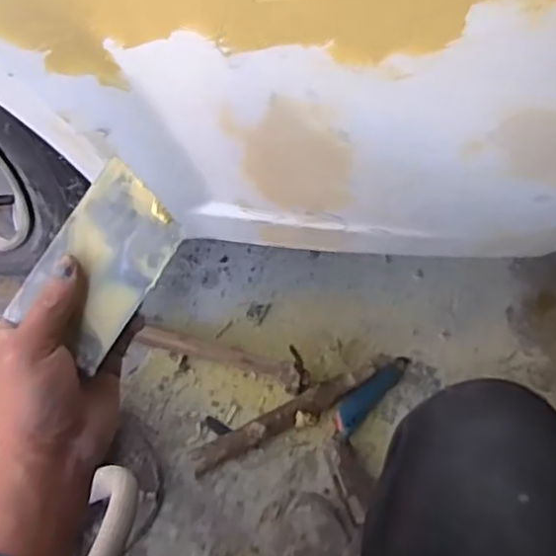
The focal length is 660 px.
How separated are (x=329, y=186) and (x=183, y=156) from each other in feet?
0.502

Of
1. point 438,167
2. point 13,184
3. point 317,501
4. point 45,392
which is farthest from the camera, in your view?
point 317,501

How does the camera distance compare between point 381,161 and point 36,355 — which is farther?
point 381,161

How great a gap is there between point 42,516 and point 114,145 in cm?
35.4

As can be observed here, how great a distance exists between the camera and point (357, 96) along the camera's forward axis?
1.722 feet

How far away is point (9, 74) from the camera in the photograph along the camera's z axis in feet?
1.851

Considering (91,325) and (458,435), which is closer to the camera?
(91,325)

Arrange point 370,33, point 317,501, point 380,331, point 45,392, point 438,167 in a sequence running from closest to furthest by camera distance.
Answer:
1. point 45,392
2. point 370,33
3. point 438,167
4. point 317,501
5. point 380,331

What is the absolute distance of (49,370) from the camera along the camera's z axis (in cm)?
41.3

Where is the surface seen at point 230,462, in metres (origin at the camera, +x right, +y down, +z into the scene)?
(-0.070, 0.255, 0.986)

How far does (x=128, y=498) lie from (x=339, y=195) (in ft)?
1.412

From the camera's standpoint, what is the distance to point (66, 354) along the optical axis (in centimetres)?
42.6

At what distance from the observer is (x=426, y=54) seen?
1.576 ft

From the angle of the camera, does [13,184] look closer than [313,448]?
Yes

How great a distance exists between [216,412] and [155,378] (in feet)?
0.352

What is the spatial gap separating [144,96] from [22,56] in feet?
0.371

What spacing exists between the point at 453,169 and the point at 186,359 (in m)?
0.601

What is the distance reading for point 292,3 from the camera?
46.5 centimetres

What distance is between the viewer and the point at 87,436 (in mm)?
436

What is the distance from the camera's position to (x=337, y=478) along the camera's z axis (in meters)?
0.969

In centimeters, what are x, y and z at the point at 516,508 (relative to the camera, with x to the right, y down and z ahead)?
(16.2, 15.3, 49.1)

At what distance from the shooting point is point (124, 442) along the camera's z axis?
3.225 ft

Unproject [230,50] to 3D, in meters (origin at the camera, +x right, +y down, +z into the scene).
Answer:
(-0.039, -0.183, 0.511)
